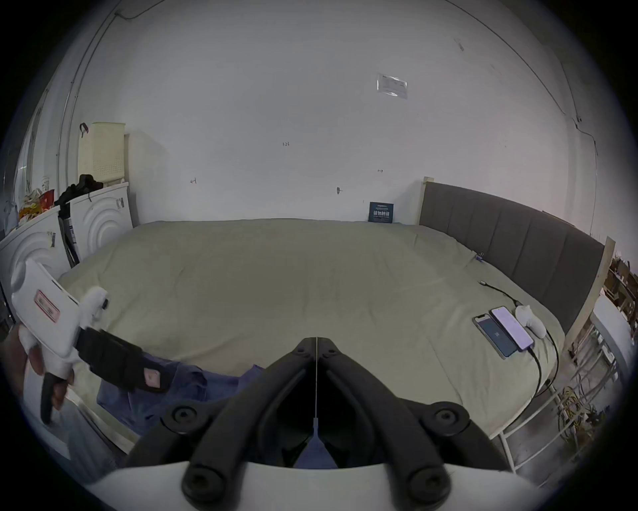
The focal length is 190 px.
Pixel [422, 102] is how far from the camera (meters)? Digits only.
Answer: 0.898
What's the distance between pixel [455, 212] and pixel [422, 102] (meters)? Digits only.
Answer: 0.843
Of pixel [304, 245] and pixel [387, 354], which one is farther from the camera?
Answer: pixel [304, 245]
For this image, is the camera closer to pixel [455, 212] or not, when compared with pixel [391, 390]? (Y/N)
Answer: N
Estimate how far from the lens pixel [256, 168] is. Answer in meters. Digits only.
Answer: 1.050
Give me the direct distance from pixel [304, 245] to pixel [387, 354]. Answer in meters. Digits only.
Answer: 0.515
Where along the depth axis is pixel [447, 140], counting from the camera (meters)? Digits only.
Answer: 1.010
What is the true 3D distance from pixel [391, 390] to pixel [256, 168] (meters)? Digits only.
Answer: 1.217
